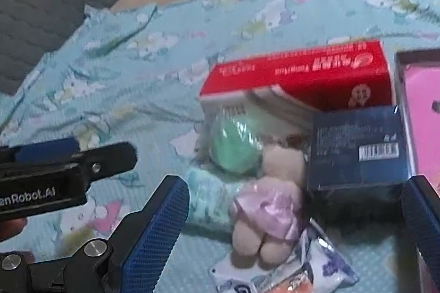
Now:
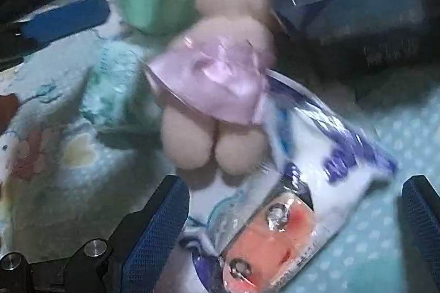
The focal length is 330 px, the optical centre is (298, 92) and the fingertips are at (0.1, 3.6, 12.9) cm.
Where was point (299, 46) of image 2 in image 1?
[315, 203]
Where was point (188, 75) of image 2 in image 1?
[258, 208]
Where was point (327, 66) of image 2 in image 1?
[329, 215]
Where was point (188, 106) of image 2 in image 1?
[252, 223]
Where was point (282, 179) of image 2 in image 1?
[302, 268]
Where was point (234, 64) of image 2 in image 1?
[281, 207]
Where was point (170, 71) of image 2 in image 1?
[248, 204]
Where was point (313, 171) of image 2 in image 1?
[317, 268]
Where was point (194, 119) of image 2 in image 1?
[254, 230]
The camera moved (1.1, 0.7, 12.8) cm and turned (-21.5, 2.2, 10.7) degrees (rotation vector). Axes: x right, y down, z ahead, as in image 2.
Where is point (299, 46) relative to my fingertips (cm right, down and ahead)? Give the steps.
In image 1: (315, 203)
Lens distortion: too large to triangulate
Depth by eye ≈ 13.3 cm
Right of the camera = (x - centre x) × depth / focal length = (299 - 298) × 13.3 / 330 = 0.0 cm
Down from the camera = (y - centre y) × depth / focal length = (46 - 92) × 13.3 / 330 = -1.9 cm
Offset = (right, down, depth) - fingertips = (0.0, -1.9, 13.3) - (0.1, 3.6, 12.9) = (-0.1, -5.5, 0.4) cm
Between the fingers? no
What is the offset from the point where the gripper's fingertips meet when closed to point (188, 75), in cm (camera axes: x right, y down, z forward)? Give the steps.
In image 1: (258, 208)
Lens distortion: small
With the camera's turn undone = (258, 208) rotated by (21.5, -2.2, -10.7) degrees = (258, 87)
Shift in x = 258 - 188 = 70 px
Pixels from centre = 258 - 298 = -40 px
Depth = (focal length × move right - pixels from centre × move ahead) / shift = (330 × 1.1 - (-40) × 12.8) / 70 = (363 - (-512)) / 70 = 875 / 70 = 12.5 cm
Right of the camera = (x - centre x) × depth / focal length = (188 - 298) × 12.5 / 330 = -4.2 cm
Down from the camera = (y - centre y) × depth / focal length = (75 - 92) × 12.5 / 330 = -0.6 cm
Offset = (right, down, depth) - fingertips = (-4.2, -0.6, 12.5) - (0.1, 3.6, 12.9) = (-4.3, -4.2, -0.4) cm
Between the fingers? no
